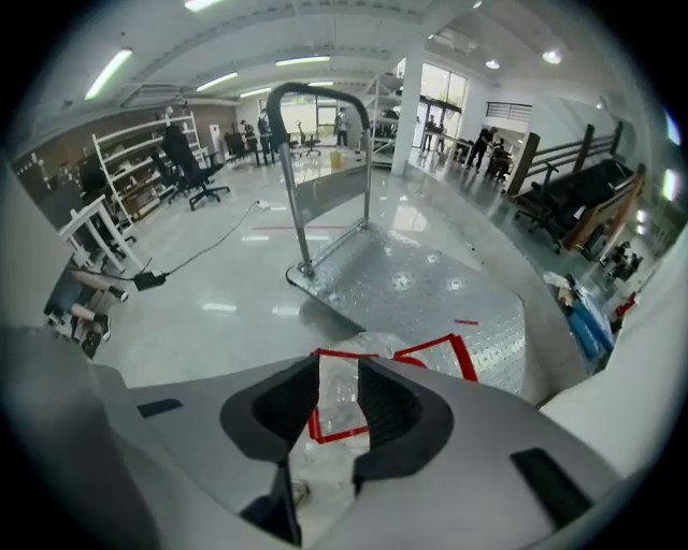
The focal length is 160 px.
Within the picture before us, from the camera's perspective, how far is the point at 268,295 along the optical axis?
82.5 cm

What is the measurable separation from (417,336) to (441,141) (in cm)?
610.0

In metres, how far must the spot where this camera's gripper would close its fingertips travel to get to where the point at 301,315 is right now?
0.694

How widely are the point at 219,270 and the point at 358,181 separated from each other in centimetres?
100.7

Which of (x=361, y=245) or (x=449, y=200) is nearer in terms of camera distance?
(x=361, y=245)

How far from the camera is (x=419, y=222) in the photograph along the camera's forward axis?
144.1 centimetres

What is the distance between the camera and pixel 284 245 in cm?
111.2

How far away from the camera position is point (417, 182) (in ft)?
6.999

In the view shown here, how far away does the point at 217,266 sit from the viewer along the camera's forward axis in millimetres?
954

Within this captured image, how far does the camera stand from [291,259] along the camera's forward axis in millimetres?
1014

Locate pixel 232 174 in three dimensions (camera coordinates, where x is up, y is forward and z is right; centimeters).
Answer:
(225.6, 280.3, -236.2)

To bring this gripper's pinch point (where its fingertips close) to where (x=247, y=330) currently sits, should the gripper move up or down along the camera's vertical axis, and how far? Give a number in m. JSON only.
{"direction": "down", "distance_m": 0.200}

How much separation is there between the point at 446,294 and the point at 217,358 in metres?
1.042

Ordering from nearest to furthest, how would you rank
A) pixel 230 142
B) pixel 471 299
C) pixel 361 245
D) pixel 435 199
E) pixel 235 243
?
pixel 471 299 < pixel 361 245 < pixel 235 243 < pixel 435 199 < pixel 230 142

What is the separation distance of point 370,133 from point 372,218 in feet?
2.845

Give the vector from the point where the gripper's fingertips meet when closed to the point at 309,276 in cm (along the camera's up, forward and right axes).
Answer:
(5.7, 57.3, -12.8)

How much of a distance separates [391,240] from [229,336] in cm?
96.8

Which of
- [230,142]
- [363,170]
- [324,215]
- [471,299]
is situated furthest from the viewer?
[230,142]

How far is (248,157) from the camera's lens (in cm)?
383.3

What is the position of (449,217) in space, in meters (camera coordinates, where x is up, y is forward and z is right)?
(0.655, 1.515, 1.189)

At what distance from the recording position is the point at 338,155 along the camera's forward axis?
2.619 meters

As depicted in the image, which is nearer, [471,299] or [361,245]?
[471,299]

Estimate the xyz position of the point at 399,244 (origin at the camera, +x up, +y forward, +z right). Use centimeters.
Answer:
(17.7, 82.9, 31.3)

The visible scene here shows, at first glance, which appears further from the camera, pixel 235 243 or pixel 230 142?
pixel 230 142

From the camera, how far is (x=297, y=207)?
1.582 ft

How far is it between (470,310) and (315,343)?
0.663 meters

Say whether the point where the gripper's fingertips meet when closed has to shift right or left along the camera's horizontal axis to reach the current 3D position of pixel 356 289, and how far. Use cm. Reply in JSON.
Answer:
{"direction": "right", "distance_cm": 6.8}
